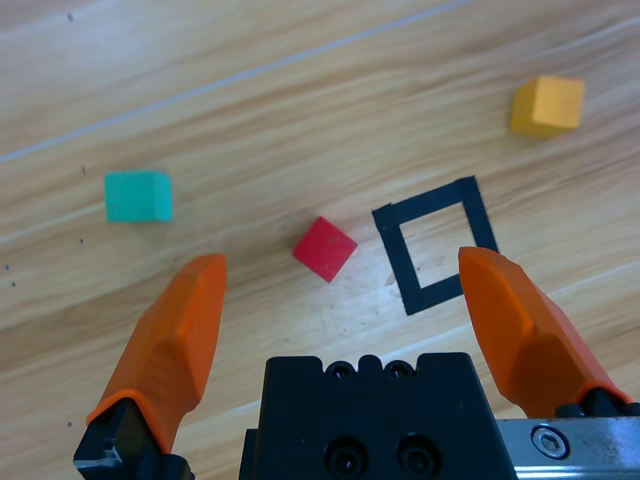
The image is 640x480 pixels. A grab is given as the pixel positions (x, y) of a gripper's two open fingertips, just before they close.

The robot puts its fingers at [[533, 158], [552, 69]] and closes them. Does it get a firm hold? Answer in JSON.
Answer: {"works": true}

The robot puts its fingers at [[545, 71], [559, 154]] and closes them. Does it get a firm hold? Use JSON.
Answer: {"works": true}

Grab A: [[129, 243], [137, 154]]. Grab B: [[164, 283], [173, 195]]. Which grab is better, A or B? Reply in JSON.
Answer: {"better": "A", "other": "finger_hits_object"}

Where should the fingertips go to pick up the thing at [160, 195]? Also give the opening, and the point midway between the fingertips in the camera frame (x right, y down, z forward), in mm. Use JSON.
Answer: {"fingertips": [[134, 163], [146, 237]], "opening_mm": 66, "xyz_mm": [-155, -37, 341]}

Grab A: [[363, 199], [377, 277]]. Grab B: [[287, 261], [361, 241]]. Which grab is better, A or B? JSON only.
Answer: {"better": "B", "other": "slips"}

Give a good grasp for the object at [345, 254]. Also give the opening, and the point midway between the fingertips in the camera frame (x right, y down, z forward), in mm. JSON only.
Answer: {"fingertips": [[295, 226], [350, 269]], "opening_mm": 61, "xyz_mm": [4, 4, 350]}

